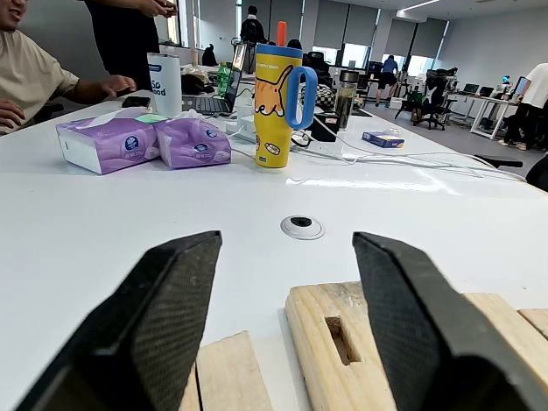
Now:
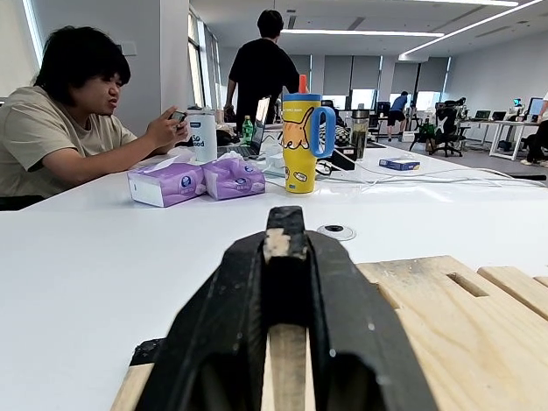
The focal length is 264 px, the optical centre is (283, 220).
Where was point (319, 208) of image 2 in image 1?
[288, 191]
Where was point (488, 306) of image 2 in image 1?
hidden
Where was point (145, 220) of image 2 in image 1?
[74, 191]
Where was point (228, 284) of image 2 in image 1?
on the gripper
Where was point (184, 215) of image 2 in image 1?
[125, 187]
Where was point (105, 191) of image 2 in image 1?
[34, 145]
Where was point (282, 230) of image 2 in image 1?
moved
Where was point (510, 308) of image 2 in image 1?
hidden
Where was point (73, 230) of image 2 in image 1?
out of view
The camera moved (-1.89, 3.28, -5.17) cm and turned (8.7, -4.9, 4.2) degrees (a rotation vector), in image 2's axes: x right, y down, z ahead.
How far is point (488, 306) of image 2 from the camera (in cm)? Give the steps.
Same point in image 1: hidden, so can't triangulate
Depth by eye ≈ 18.9 cm
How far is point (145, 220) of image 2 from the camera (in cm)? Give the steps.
Same point in image 1: (74, 191)
Lens distortion: small
Without the rotation = (74, 191) rotated by (-8.7, 4.9, -4.2) degrees = (109, 245)
Shift in x = 109 - 145 = -36 px
Pixels from centre = 109 - 283 = -174 px
Depth = (focal length * move right - pixels from centre * move ahead) / shift = (264 * (-1.89) - (-174) * (-5.17)) / (-36) = (-498.96 - 899.58) / (-36) = -1398.54 / (-36) = 38.8 cm
